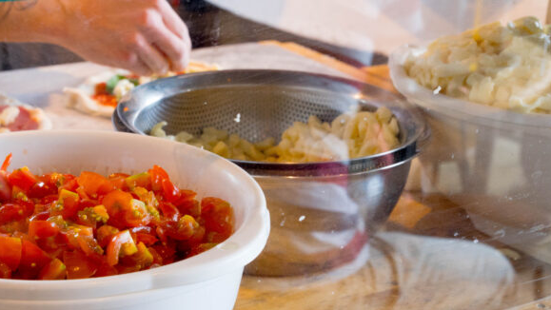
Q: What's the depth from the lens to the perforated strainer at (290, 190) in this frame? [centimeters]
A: 104.3cm
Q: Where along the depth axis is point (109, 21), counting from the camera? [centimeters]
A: 99.0cm
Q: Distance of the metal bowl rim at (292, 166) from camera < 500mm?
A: no
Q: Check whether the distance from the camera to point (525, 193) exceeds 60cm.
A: yes
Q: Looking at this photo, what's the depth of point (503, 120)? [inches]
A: 43.4in
